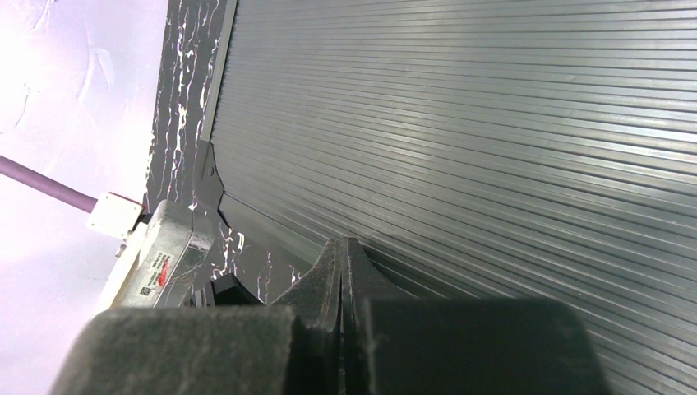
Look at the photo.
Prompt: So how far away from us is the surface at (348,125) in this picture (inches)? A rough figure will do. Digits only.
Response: 6

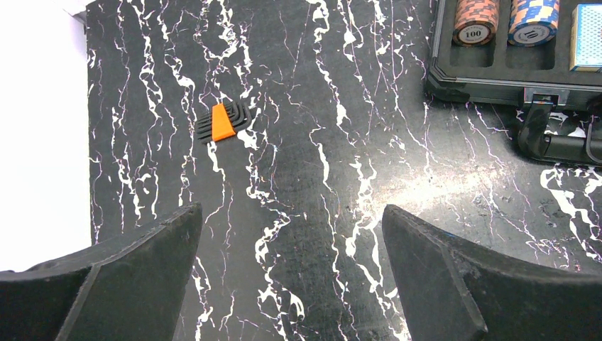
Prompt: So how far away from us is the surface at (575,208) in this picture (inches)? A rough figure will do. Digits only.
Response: 12

